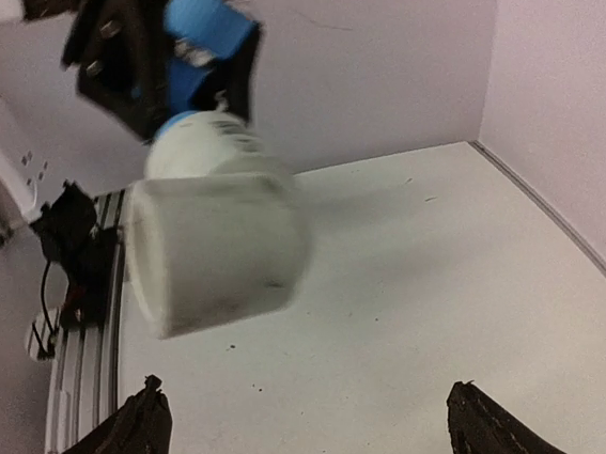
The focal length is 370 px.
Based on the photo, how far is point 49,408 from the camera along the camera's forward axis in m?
0.343

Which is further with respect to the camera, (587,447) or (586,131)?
(586,131)

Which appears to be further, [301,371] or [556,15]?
[556,15]

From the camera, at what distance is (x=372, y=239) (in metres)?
0.544

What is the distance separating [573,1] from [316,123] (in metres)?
0.508

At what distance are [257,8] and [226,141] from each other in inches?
20.37

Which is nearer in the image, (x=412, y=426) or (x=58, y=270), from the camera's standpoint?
(x=412, y=426)

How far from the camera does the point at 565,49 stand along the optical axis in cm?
45.5

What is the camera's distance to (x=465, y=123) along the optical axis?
2.412ft

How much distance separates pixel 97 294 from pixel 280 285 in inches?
19.46

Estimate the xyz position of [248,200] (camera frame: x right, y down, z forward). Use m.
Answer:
(-0.011, -0.005, 0.075)

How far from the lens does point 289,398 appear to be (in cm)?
36.9

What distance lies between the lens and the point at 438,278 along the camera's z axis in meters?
0.477

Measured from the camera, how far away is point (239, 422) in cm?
35.0

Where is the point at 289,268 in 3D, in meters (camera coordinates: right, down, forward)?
(-0.003, 0.009, 0.078)

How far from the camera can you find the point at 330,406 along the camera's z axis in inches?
14.13

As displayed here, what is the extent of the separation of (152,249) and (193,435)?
1.187 ft

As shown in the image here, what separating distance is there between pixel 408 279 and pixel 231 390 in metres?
0.269

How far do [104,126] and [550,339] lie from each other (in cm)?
74.8

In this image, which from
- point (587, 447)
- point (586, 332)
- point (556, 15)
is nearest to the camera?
point (587, 447)

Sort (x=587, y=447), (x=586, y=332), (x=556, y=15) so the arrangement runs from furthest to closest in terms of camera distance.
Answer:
(x=556, y=15), (x=586, y=332), (x=587, y=447)

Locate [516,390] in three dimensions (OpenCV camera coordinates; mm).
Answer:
(241, 185, 341)

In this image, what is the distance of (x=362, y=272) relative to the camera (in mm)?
496
